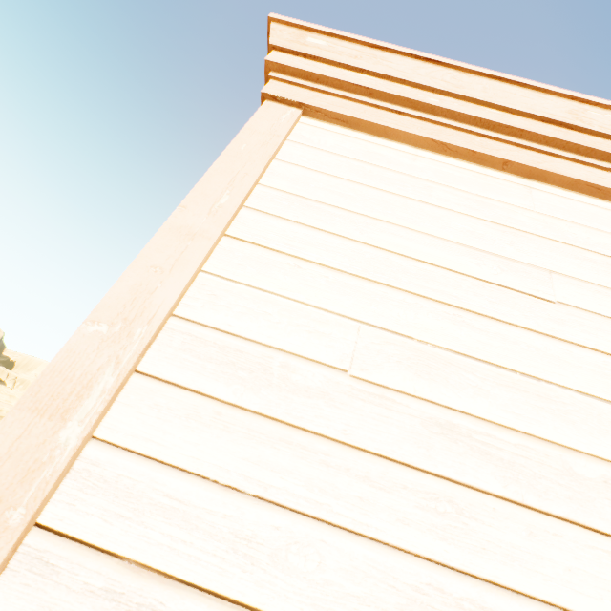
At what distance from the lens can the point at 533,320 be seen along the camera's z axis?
3.22 ft

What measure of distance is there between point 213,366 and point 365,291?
504mm

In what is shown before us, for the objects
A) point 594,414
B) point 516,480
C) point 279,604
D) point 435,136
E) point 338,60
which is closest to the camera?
point 279,604

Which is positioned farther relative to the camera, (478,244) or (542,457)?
(478,244)

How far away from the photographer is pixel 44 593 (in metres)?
0.54

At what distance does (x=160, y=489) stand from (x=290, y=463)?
28cm

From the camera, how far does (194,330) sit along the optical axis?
0.83 m

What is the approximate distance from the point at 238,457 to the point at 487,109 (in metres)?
1.85

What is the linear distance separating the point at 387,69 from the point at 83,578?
210 cm

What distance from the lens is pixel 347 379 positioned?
31.8 inches

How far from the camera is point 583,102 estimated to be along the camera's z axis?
1494 mm

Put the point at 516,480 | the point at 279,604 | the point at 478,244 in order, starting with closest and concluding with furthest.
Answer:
the point at 279,604 → the point at 516,480 → the point at 478,244

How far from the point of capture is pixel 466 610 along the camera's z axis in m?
0.59

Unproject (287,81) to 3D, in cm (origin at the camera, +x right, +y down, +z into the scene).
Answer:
(-9, -111, 151)

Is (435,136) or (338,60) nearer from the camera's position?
(435,136)

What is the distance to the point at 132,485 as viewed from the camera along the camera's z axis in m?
0.64

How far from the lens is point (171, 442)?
686 millimetres

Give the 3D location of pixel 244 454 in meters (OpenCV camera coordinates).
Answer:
(-0.14, 0.34, 0.69)

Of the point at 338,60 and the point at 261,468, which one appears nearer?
the point at 261,468

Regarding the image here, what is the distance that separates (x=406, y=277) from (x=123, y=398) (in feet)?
2.88

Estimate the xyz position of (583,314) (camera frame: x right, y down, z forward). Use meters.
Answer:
(0.93, 0.03, 1.02)

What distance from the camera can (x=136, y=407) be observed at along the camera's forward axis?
72 cm

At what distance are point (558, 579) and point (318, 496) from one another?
522mm
